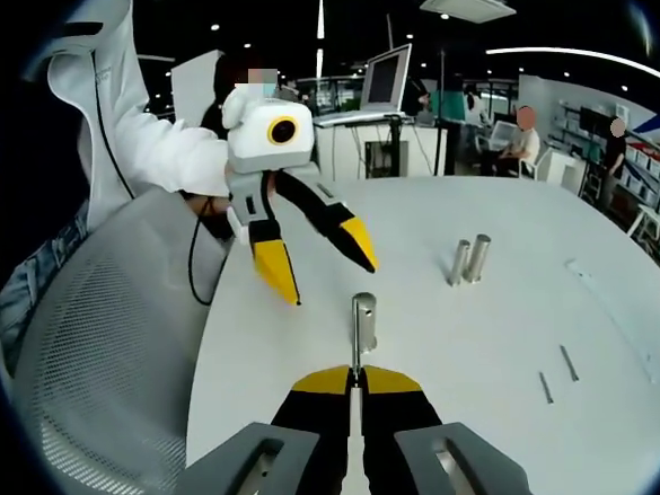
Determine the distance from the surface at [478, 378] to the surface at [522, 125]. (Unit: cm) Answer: It comes to 303.4 centimeters.
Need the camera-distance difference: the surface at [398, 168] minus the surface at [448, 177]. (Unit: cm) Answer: 29.4 centimeters more distance.
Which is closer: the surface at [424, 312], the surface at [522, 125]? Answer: The surface at [424, 312] is in front.
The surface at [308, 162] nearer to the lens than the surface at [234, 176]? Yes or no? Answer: no
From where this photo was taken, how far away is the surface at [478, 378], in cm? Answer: It's roughly 16.3 centimeters from the lens.
